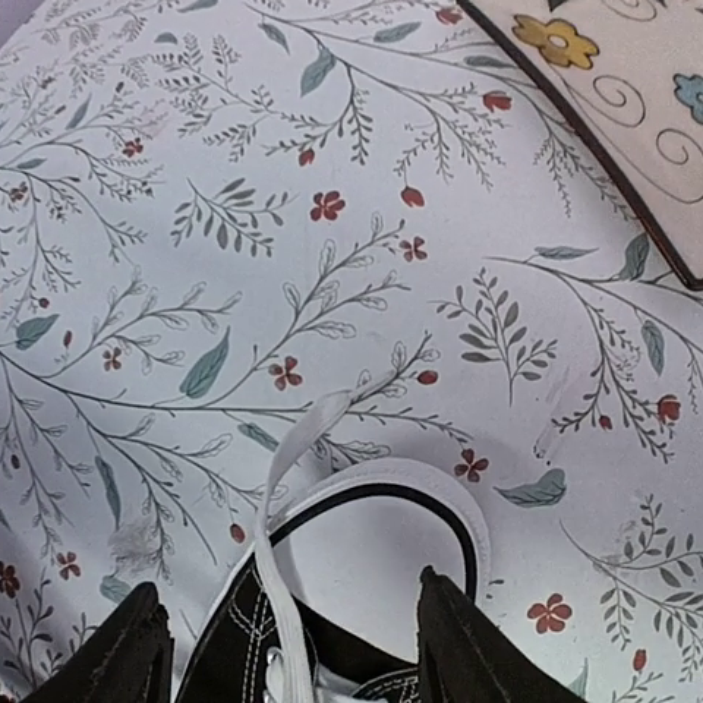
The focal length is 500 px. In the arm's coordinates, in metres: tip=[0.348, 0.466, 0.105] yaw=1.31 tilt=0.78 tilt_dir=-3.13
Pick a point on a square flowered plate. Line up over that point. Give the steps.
Square flowered plate: pixel (651, 76)
Spot straight below the gripper: (337, 568)
Gap right in the picture ≈ 0.179 m
Gap up in the picture ≈ 0.209 m
Picture right, in the arm's axes = (cos(yaw), sin(yaw)) = (cos(1.31), sin(1.31)) = (0.258, 0.966)
Picture up, in the arm's axes = (-sin(yaw), cos(yaw)) = (-0.966, 0.258)
Move = gap right · picture right + gap up · picture up = 0.179 · (0.258, 0.966) + 0.209 · (-0.966, 0.258) = (-0.156, 0.227) m
Target = tip + move = (0.348, 0.466) + (-0.156, 0.227) = (0.192, 0.693) m
Length of the move = √((-0.156)² + 0.227²) = 0.275 m
Already lined up (within 0.02 m)? 0.275 ≥ 0.02, so no
